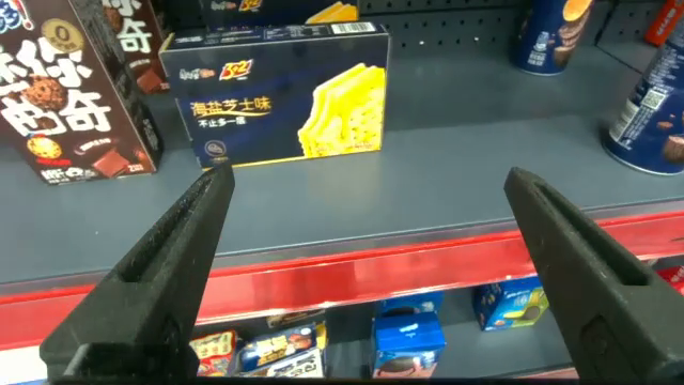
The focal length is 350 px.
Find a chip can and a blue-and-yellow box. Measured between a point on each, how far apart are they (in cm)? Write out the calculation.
Chip can: at (554, 20), depth ≈ 37.9 cm
Blue-and-yellow box: at (279, 87), depth ≈ 23.9 cm
Offset in the image plane ≈ 29.8 cm
Depth offset = 37.9 - 23.9 = 14.0 cm
Total distance = sqrt(offset in the image plane^2 + depth offset^2) = sqrt(29.8^2 + 14.0^2) = 32.9 cm
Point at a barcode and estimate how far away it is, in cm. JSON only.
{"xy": [631, 110], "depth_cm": 27.5}
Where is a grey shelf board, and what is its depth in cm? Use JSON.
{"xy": [483, 118], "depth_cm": 34.4}
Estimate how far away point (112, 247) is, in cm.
22.4
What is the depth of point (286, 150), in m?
0.277
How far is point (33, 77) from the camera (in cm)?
20.7
